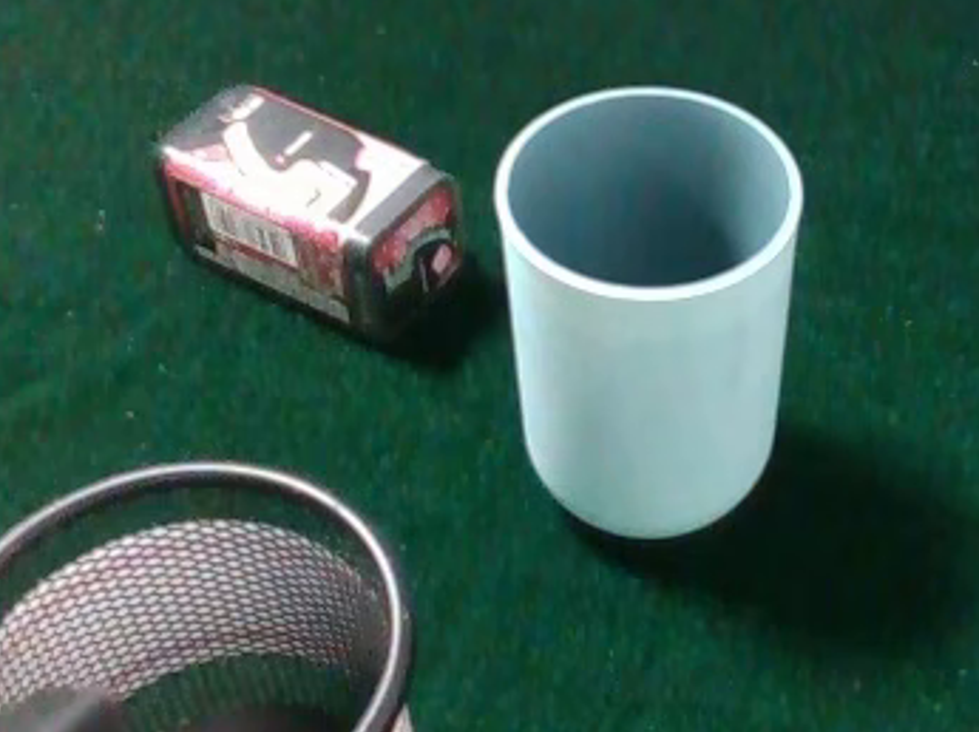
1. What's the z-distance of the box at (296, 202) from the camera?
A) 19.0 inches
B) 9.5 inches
A
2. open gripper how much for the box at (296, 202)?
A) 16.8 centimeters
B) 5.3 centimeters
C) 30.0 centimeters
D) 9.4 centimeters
B
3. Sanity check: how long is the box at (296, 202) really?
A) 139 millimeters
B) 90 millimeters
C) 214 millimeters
B
